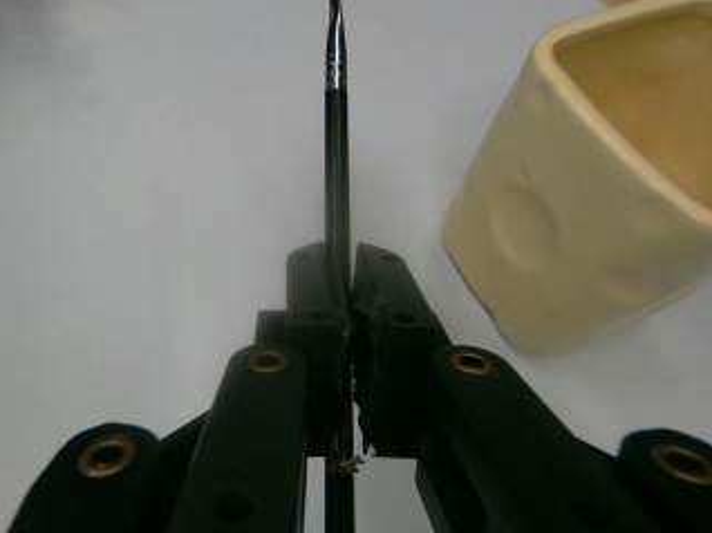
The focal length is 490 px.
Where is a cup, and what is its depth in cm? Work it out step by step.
Pixel: (612, 202)
Edge pixels: (553, 32), (689, 290)
Apparent span = sqrt((689 - 553)^2 + (290 - 32)^2) = 292 px
True span ≈ 8.7 cm
Depth = focal length * true span / apparent span = 490 * 8.7 / 292 = 14.6 cm
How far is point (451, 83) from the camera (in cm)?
29.5
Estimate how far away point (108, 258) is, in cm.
23.5
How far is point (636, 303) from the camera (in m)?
0.150
